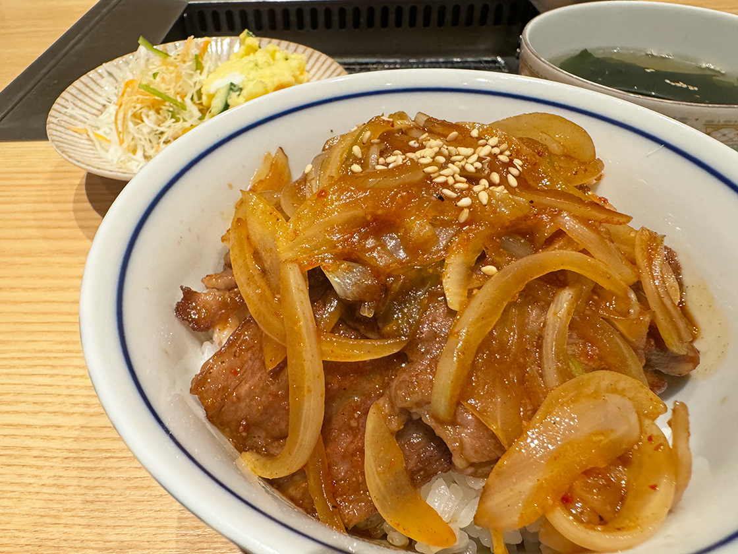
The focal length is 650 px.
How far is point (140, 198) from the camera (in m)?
0.155
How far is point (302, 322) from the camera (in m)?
0.142
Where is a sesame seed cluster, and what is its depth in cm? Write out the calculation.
Location: (453, 167)
Edges: (352, 149), (517, 176)
Apparent size = √((517 − 352)² + (176 − 149)²) = 167 px
True size ≈ 4.1 cm
Distance = focal length × true size / apparent size = 650 × 4.1 / 167 = 16.0 cm
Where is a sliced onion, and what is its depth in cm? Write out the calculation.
Location: (298, 381)
Edges: (290, 473), (298, 266)
Apparent size = √((298 − 290)² + (473 − 266)²) = 207 px
True size ≈ 4.5 cm
Distance = focal length × true size / apparent size = 650 × 4.5 / 207 = 14.1 cm
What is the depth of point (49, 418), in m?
0.181
